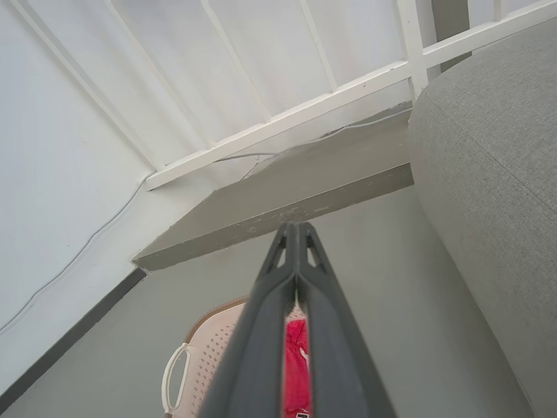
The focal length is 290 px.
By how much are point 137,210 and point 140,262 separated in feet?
0.585

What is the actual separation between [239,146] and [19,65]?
0.561 meters

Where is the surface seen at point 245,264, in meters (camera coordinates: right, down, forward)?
(-0.088, 0.153, 0.790)

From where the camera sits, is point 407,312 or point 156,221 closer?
point 407,312

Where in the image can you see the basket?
[205,349]

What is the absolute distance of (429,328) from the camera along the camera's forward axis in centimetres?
45.6

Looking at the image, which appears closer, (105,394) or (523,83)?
(523,83)

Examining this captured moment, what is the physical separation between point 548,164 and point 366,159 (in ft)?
1.829

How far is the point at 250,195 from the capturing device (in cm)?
90.7

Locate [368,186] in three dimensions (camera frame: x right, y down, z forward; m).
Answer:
(0.232, -0.058, 0.719)

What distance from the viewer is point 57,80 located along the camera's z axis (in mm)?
718

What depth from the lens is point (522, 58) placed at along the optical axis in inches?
11.69

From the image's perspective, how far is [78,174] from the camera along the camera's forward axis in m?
0.797

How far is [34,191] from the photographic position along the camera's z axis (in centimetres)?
74.8

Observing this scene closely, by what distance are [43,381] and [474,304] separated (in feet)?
3.766

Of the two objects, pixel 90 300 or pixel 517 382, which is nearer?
pixel 517 382

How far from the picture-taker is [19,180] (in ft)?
2.375

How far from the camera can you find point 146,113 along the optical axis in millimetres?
865
